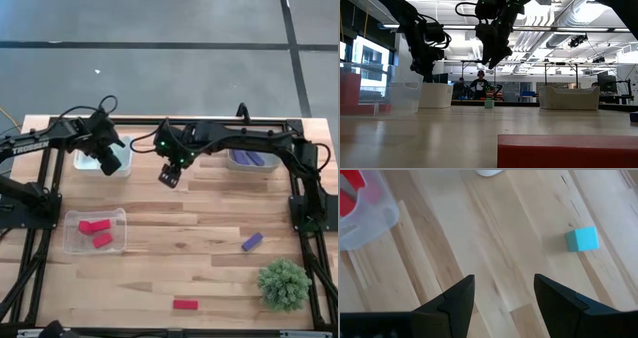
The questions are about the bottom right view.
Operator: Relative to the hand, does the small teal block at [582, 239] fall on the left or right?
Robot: Should be right.
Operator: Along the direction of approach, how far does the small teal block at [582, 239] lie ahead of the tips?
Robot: The small teal block at [582, 239]: 10.4 centimetres.
